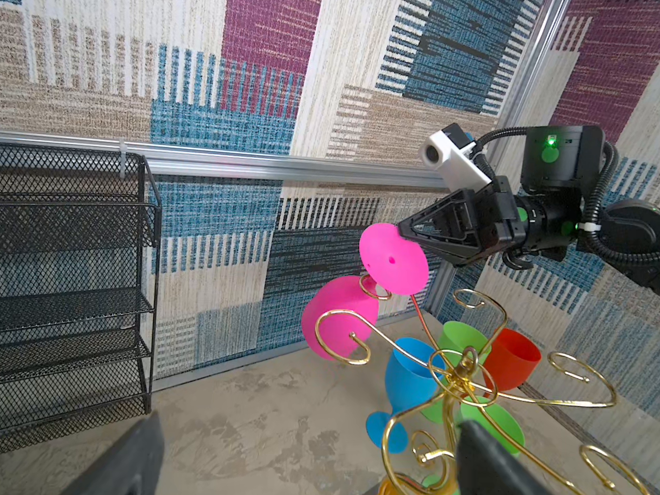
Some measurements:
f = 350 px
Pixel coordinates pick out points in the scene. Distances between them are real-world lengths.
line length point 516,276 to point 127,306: 844 millimetres
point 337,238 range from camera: 738 millimetres
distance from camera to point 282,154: 567 millimetres
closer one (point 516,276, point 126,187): point 126,187
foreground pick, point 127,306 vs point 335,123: point 127,306
